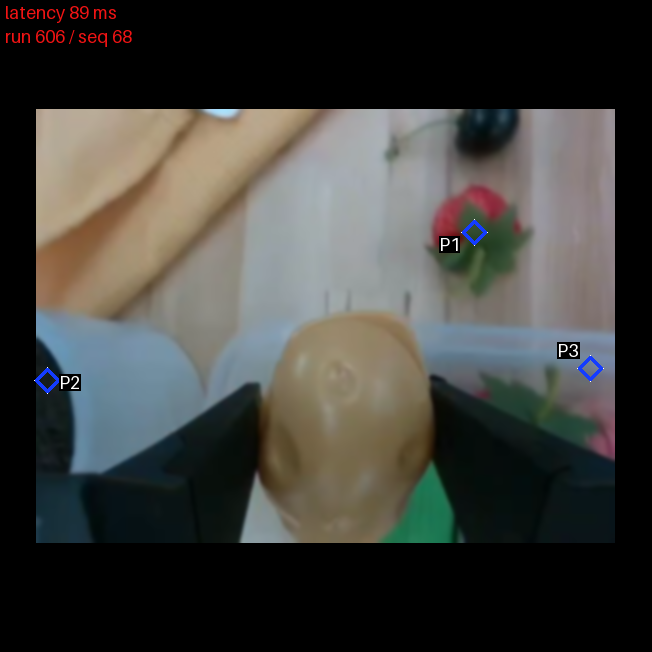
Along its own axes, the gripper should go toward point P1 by 5.1 cm right and 4.1 cm up.
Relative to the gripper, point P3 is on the right.
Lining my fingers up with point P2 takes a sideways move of 9.7 cm left.
